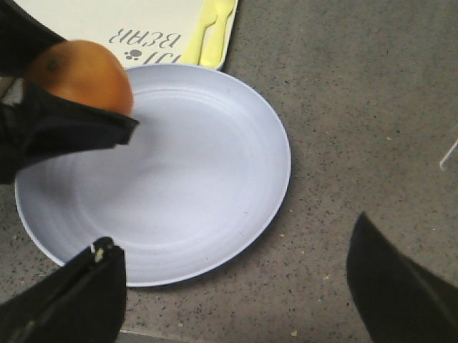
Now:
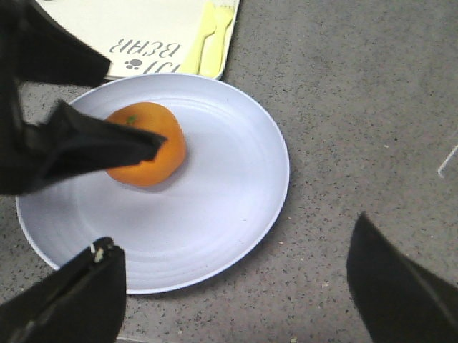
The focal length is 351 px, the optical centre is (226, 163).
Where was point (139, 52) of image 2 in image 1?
[138, 42]
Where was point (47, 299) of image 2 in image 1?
on the gripper
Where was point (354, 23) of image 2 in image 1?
[357, 12]
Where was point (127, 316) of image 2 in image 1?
[127, 309]
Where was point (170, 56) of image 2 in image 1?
[170, 46]
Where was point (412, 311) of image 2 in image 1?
on the gripper
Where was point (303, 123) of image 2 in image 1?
[305, 114]
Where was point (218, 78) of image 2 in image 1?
[219, 69]
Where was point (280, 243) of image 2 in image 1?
[281, 235]
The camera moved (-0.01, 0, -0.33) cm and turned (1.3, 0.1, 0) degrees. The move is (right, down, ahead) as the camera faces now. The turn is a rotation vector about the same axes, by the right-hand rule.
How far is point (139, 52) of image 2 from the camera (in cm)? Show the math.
Same point in image 1: (138, 42)
Lens distortion: small
Without the rotation = (138, 42) rotated by (-1.3, -0.1, 0) degrees = (138, 51)
Parallax in x = 138 - 139 = -1 px, too small to triangulate
Depth by eye: about 43.2 cm
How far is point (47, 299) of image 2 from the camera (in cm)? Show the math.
Same point in image 1: it moves with the camera, so can't triangulate
Depth by eye: about 7.8 cm
